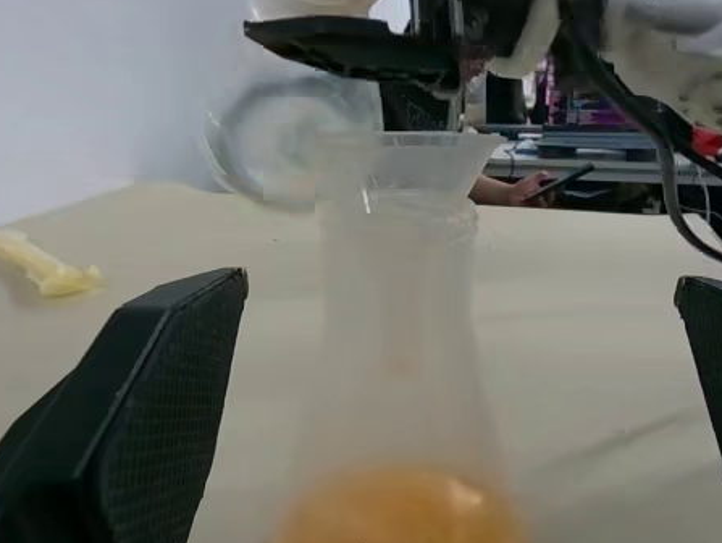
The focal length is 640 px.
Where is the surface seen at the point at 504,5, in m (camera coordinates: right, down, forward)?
(0.056, -0.104, 0.240)

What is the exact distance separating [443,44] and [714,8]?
0.12m

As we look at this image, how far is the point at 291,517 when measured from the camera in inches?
9.69

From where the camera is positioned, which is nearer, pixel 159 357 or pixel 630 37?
pixel 159 357

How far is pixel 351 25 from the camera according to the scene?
23.8cm

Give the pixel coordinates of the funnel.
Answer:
(415, 165)

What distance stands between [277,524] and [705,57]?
25.7 cm

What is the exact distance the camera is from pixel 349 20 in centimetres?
23.8

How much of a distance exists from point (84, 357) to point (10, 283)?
55.5cm

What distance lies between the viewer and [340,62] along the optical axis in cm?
24.5

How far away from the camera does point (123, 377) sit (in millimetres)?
66

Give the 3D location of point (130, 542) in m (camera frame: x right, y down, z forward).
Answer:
(-0.022, 0.027, 0.064)

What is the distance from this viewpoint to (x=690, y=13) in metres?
0.25

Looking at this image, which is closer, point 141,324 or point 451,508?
point 141,324

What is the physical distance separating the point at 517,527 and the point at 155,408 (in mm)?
205

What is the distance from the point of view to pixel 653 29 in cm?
25.0

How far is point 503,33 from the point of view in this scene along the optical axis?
24.6 centimetres
